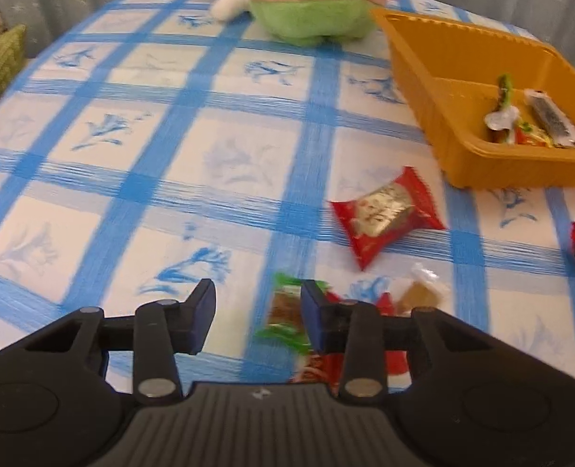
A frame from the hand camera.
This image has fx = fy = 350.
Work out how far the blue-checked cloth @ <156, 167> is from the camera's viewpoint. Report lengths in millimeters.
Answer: Approximately 247 mm.
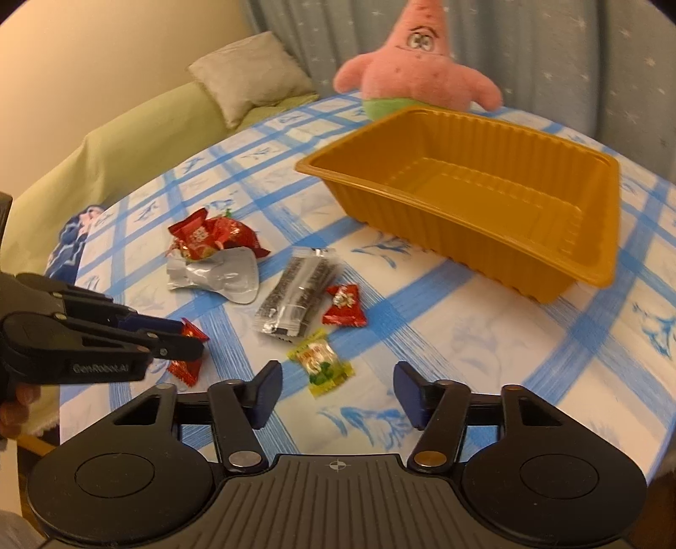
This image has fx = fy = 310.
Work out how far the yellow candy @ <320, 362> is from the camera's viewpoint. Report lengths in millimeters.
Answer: Approximately 203 mm.
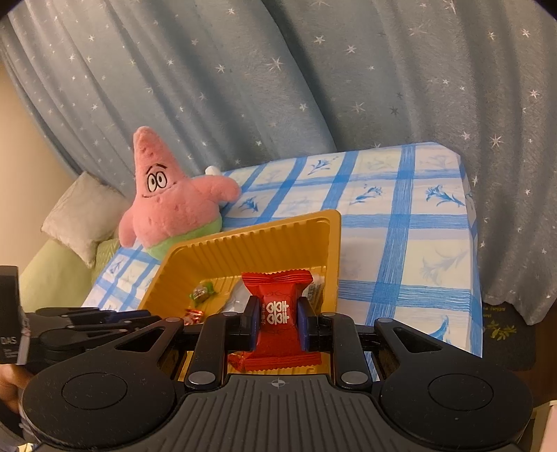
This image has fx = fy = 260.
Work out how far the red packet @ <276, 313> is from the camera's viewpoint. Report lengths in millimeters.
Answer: Approximately 129 mm.
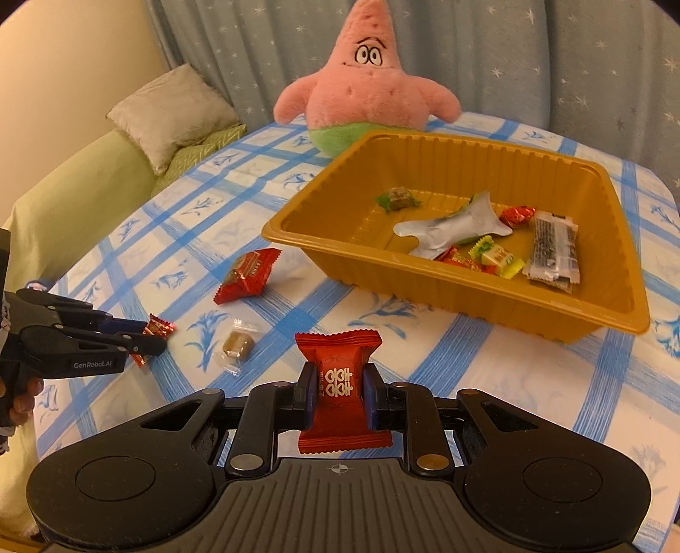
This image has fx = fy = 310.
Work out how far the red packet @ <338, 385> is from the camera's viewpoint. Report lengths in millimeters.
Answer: Approximately 129 mm.
